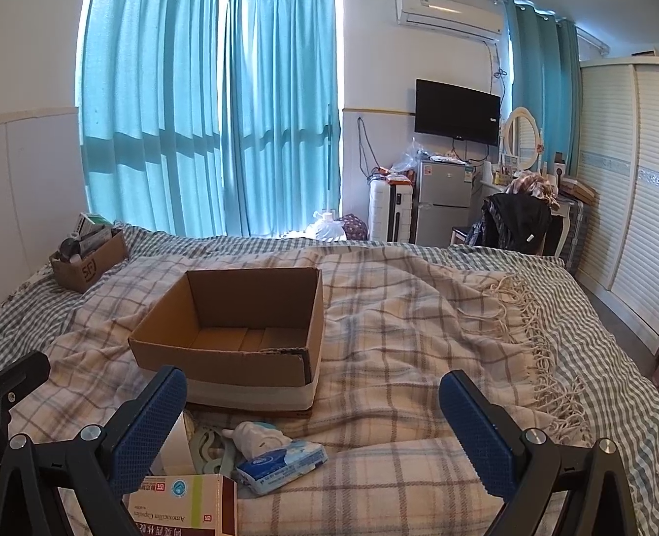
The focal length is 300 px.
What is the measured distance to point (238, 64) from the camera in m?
2.015

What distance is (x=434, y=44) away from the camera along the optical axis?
5.994ft

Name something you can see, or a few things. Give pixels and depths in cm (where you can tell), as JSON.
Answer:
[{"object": "wardrobe", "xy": [645, 187]}, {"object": "tissue pack", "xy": [283, 463], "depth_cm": 21.8}, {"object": "fridge", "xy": [443, 202], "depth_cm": 200.1}, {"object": "amoxicillin box", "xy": [187, 515], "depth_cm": 15.9}, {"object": "empty open cardboard box", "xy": [236, 340], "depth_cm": 46.2}]

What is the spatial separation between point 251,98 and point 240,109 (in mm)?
128

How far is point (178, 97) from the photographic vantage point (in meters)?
1.425

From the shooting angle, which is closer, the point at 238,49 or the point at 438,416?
the point at 438,416

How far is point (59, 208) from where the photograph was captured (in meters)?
0.676

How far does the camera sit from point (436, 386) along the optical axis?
13.36 inches

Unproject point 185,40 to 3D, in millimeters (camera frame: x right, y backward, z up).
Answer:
(-855, -1326, 1423)

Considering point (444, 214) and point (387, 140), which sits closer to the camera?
point (444, 214)

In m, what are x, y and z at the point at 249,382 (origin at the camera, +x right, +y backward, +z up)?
(-0.084, -0.299, -0.122)

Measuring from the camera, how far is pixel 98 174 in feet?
3.028

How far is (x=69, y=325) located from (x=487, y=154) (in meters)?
2.733

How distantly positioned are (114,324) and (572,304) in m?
0.958

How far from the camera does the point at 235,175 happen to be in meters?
2.378

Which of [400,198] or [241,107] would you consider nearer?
[400,198]

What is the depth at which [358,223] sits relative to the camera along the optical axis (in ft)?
7.445

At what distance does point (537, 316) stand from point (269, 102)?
240.6cm
